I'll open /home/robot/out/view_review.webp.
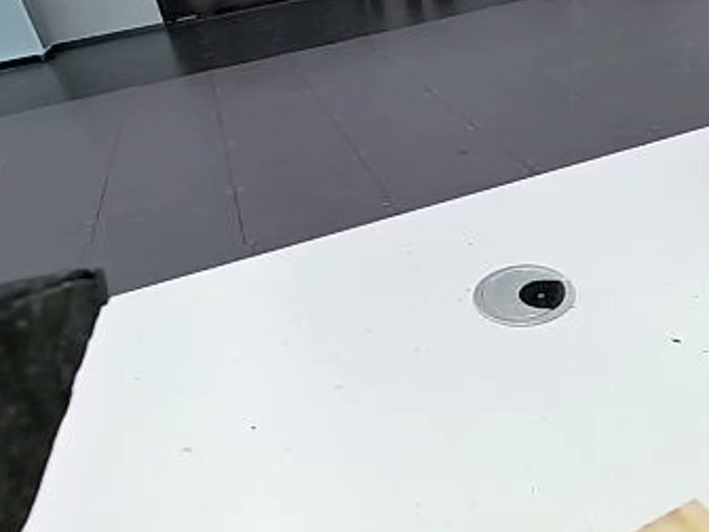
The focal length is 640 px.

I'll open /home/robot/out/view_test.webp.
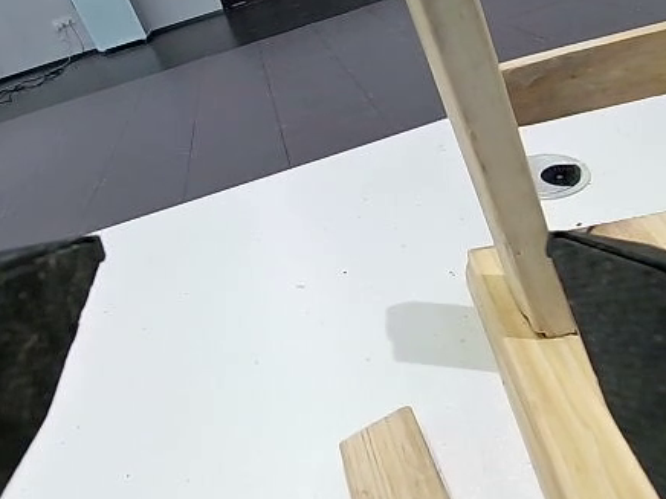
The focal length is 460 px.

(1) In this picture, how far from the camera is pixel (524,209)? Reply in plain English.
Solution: Roughly 18.1 centimetres from the viewpoint.
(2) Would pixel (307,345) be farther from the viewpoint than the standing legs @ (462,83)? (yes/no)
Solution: Yes.
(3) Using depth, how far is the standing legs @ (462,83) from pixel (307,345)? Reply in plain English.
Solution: Approximately 18.8 centimetres.
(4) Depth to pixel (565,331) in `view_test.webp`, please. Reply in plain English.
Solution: 21.4 centimetres, roughly.
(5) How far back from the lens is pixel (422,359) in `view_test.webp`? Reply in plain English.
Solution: 25.7 centimetres or so.
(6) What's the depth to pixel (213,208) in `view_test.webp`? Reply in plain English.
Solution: 47.9 centimetres or so.
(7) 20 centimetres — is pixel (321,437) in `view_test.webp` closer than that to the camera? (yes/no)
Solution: No.
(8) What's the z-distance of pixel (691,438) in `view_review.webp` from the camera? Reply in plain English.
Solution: 26.6 centimetres.
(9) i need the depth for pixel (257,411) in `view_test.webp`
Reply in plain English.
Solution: I'd say 26.2 centimetres.
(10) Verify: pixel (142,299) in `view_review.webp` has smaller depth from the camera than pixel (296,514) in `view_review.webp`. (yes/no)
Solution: No.
